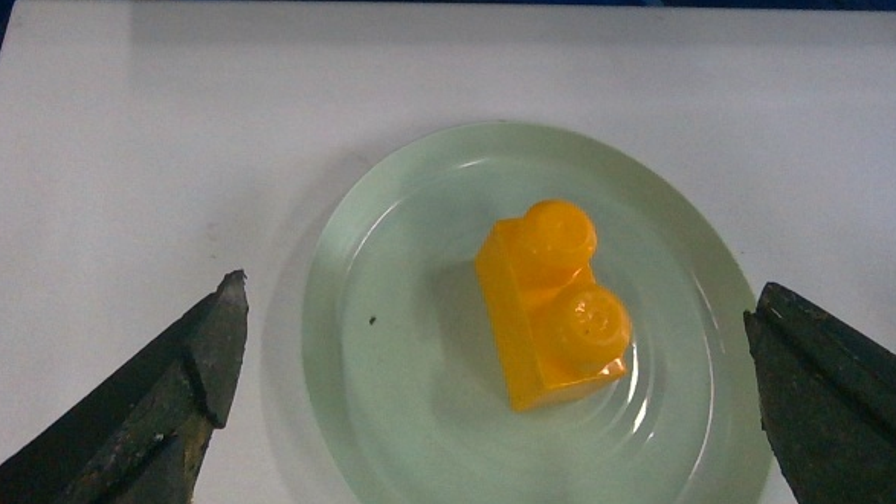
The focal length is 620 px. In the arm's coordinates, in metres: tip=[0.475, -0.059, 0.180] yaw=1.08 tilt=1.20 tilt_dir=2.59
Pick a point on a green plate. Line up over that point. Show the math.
Green plate: pixel (396, 408)
Where the gripper would land: (414, 489)
Offset right in the image ≈ -0.008 m
Offset up in the image ≈ 0.025 m
Image right, in the arm's axes = (cos(yaw), sin(yaw)) = (cos(1.08), sin(1.08)) = (0.471, 0.882)
Image up, in the arm's axes = (-sin(yaw), cos(yaw)) = (-0.882, 0.471)
Move = offset right · image right + offset up · image up = -0.008 · (0.471, 0.882) + 0.025 · (-0.882, 0.471) = (-0.026, 0.005) m
Goal = tip + move = (0.475, -0.059) + (-0.026, 0.005) = (0.449, -0.054) m
Length of the move = √((-0.026)² + 0.005²) = 0.026 m
Lined up to begin with (within 0.02 m)? 0.026 ≥ 0.02, so no
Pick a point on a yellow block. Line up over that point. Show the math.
Yellow block: pixel (551, 309)
Where the gripper would land: (414, 489)
Offset right in the image ≈ 0.040 m
Offset up in the image ≈ 0.045 m
Image right, in the arm's axes = (cos(yaw), sin(yaw)) = (cos(1.08), sin(1.08)) = (0.471, 0.882)
Image up, in the arm's axes = (-sin(yaw), cos(yaw)) = (-0.882, 0.471)
Move = offset right · image right + offset up · image up = 0.040 · (0.471, 0.882) + 0.045 · (-0.882, 0.471) = (-0.021, 0.056) m
Goal = tip + move = (0.475, -0.059) + (-0.021, 0.056) = (0.454, -0.003) m
Length of the move = √((-0.021)² + 0.056²) = 0.060 m
Lined up to begin with (within 0.02 m)? 0.060 ≥ 0.02, so no
